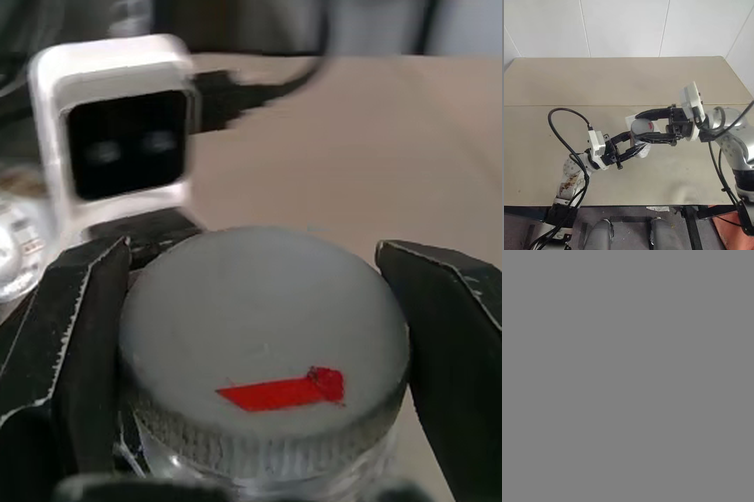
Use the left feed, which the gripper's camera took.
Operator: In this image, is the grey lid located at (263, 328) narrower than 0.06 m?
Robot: Yes
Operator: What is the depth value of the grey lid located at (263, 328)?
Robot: 0.085 m
